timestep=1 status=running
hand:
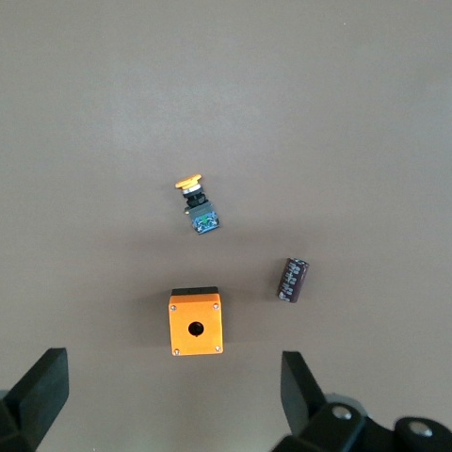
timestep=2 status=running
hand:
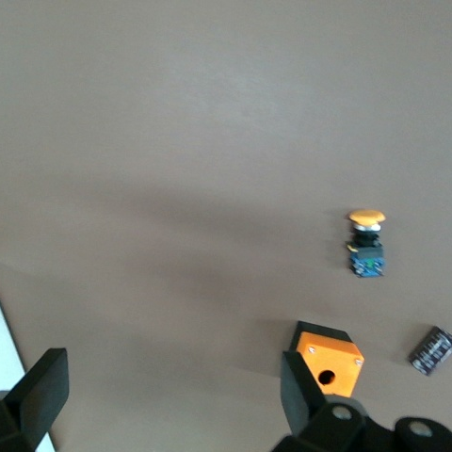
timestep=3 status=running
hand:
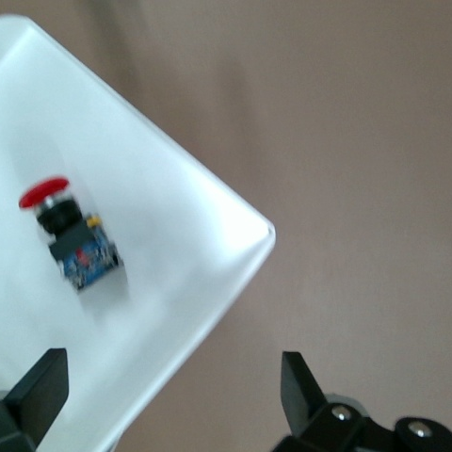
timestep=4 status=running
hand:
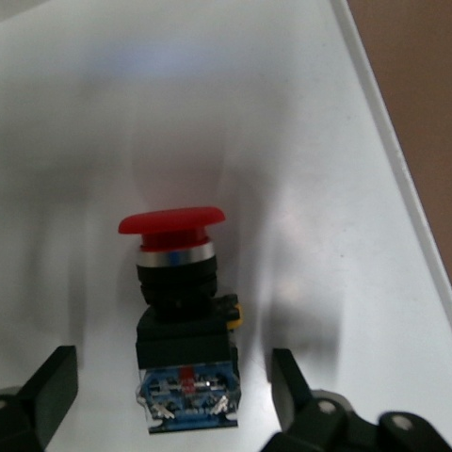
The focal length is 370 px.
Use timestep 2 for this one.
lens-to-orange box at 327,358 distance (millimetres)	448
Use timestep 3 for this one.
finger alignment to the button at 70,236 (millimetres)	left: 80; up: 42
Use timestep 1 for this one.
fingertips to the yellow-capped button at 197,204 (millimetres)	right: 8; up: 50; forward: 360
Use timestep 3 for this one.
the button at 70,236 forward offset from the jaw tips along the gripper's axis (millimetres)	96
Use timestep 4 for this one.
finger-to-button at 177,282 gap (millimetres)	54
